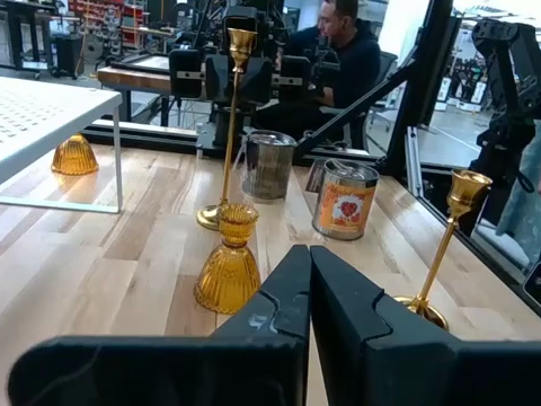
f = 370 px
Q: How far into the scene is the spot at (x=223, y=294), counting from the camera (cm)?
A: 34.7 cm
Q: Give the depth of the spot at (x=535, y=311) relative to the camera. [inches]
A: 16.2 in
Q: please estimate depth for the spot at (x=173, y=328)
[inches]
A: 12.7 in
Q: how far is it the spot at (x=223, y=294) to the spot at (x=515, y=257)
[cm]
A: 42.4 cm
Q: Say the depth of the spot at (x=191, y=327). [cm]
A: 32.6 cm
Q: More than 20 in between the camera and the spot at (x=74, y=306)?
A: No
